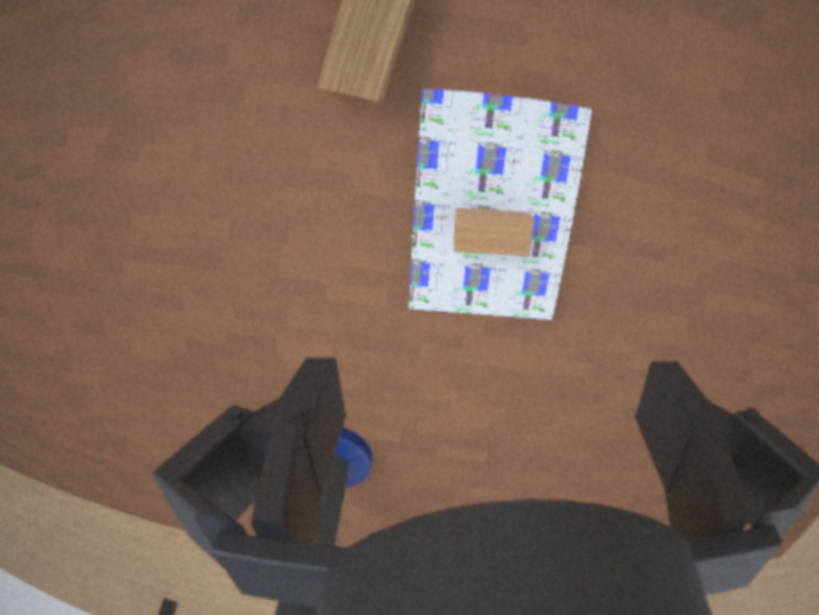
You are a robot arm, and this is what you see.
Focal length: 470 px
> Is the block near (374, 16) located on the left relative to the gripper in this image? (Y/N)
Y.
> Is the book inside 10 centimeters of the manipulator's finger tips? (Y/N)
N.
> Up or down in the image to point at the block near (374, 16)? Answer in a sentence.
Camera frame says up.
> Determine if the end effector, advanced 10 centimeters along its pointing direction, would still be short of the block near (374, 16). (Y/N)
Y.
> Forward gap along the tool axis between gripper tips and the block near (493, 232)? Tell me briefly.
About 22.7 centimeters along the axis.
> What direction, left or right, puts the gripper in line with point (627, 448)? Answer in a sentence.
That's right.
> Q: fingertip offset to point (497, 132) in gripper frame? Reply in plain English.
Should be 1.4 centimeters to the right, 4.9 centimeters up and 24.8 centimeters forward.
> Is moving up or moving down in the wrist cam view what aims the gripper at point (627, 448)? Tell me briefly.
Down, as the camera sees it.
